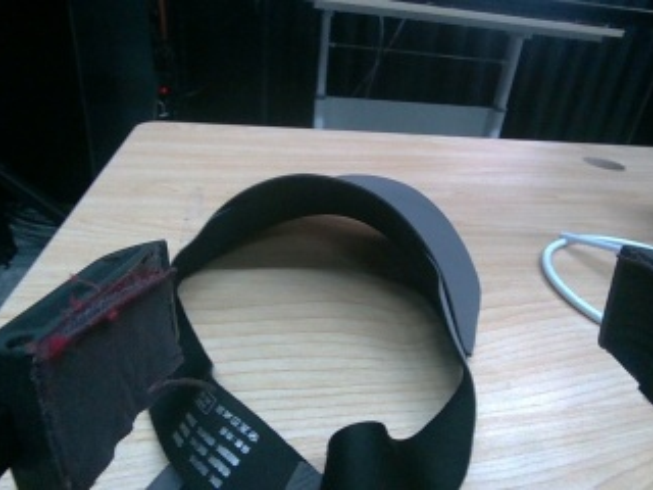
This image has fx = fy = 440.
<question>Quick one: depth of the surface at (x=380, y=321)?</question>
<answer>It's 0.236 m away.</answer>
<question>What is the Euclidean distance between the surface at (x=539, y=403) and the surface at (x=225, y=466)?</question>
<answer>Somewhere around 0.137 m.</answer>
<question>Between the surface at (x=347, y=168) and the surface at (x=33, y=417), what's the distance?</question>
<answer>Around 0.393 m.</answer>
